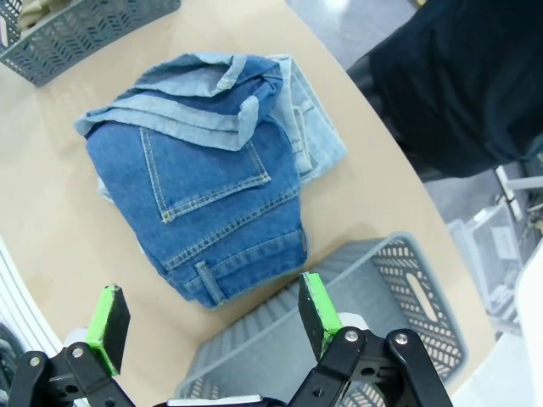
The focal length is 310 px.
Q1. Depth estimate for the spot at column 14, row 231, please.
A1. 13.9 in.

Q2. How far do you reckon the spot at column 409, row 355 is from the spot at column 346, row 50?
A2. 64.1 in.

Q3. Report the depth value at the spot at column 507, row 104.
A3. 13.1 in.

Q4. What's the camera depth reading for the spot at column 395, row 251?
A4. 13.6 in.

Q5. I'm trying to figure out if the spot at column 430, row 285 or the spot at column 409, row 355 is closer to the camera. Which?
A5. The spot at column 409, row 355.

Q6. Of the spot at column 215, row 349 and the spot at column 346, row 50, which lies nearer to the camera?
A6. The spot at column 215, row 349.

Q7. What's the 3D distance the spot at column 395, row 251 to the spot at column 507, row 104?
A7. 11.1 in.

